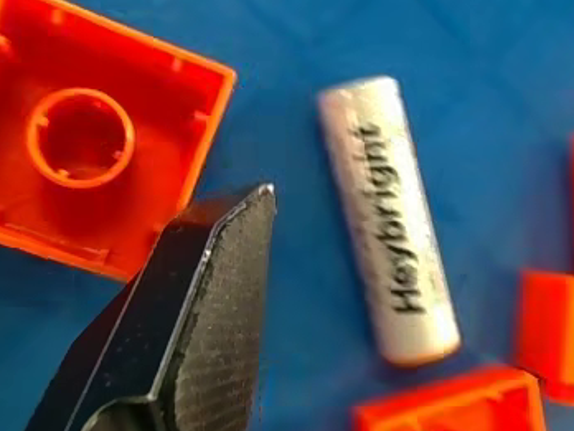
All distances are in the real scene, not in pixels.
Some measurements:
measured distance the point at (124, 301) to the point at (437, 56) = 94 mm.
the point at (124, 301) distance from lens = 73 mm.
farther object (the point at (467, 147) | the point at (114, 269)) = The point at (467, 147).
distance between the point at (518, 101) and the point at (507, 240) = 32 mm.
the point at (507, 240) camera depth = 140 mm.
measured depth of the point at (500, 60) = 143 mm.
